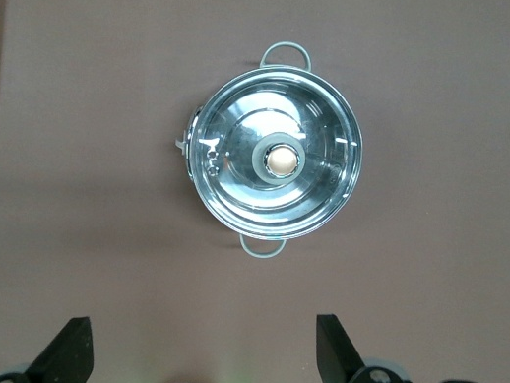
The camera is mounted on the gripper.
Q: Say the move that gets the fingers lined up with the steel pot near (x=272, y=147). A rough figure will do.
A: 67 millimetres to the right, 68 millimetres up.
Q: What's the forward offset of the steel pot near (x=272, y=147) from the fingertips along the tool axis? A rough figure will do.
A: 329 millimetres.
